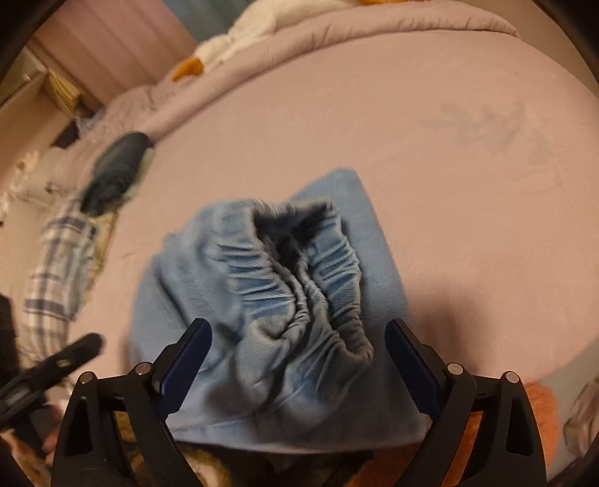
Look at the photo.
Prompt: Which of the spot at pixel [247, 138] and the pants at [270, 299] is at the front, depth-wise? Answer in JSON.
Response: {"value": "pants at [270, 299]"}

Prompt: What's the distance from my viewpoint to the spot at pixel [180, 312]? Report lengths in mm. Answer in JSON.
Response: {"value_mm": 127}

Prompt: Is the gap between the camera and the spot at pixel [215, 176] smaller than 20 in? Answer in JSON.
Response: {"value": true}

